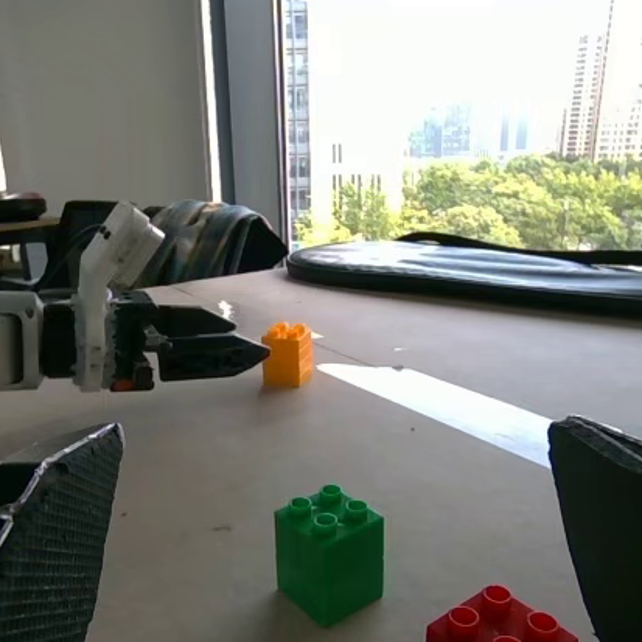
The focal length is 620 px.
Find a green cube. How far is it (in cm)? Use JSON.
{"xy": [328, 535], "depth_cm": 22.3}
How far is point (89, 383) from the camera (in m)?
0.36
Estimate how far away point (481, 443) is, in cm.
36.3
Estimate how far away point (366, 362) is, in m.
0.50
